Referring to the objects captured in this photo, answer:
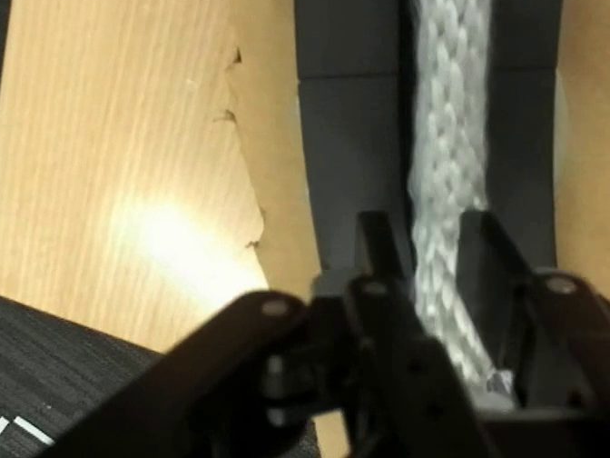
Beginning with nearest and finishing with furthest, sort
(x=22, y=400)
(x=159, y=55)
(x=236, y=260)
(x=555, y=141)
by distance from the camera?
(x=555, y=141) < (x=159, y=55) < (x=236, y=260) < (x=22, y=400)

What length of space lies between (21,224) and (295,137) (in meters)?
0.151

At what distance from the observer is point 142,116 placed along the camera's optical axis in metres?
0.260

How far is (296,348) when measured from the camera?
0.374 feet

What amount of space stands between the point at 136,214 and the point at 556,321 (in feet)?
0.648

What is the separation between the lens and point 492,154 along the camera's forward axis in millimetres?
168

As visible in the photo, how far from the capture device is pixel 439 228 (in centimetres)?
16.8

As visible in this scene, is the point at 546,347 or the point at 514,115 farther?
the point at 514,115

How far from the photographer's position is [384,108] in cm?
16.8

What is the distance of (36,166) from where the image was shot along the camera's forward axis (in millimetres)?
274

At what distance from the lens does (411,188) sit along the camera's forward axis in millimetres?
174

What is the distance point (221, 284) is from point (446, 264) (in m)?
0.130

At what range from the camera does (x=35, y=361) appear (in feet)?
4.545

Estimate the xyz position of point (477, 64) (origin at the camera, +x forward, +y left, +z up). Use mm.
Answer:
(157, -41, 39)

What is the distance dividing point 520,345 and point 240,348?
0.054 meters

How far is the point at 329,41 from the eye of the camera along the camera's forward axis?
6.50 inches

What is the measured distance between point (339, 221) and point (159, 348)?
144mm

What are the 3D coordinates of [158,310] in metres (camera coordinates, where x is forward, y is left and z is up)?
(0.286, 0.062, -0.035)

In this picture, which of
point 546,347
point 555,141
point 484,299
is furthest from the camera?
point 555,141

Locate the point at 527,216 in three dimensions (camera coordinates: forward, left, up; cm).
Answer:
(17.2, -5.8, 0.3)

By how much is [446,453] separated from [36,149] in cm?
23.9

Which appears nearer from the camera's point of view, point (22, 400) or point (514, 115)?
point (514, 115)

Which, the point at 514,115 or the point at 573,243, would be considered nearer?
the point at 514,115
